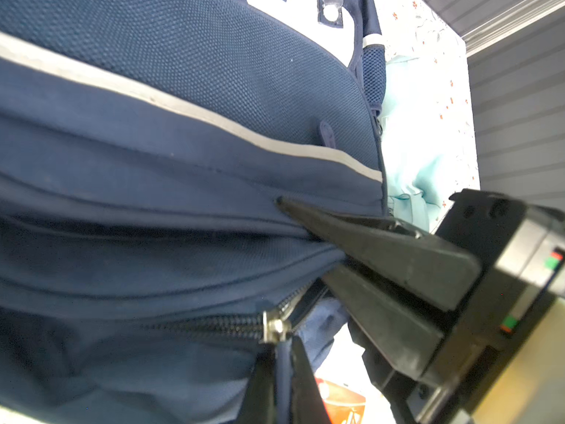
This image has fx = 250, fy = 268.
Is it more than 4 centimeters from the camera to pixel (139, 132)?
yes
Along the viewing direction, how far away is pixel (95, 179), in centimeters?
It's roughly 7.1 centimeters from the lens.
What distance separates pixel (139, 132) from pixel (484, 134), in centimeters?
Close to 79.8 centimeters.
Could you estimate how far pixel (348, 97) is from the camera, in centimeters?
17.7 centimeters from the camera.
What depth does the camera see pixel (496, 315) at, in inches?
Its depth is about 3.6 inches.
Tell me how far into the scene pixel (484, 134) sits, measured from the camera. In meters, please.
Roughly 0.629 meters from the viewpoint.
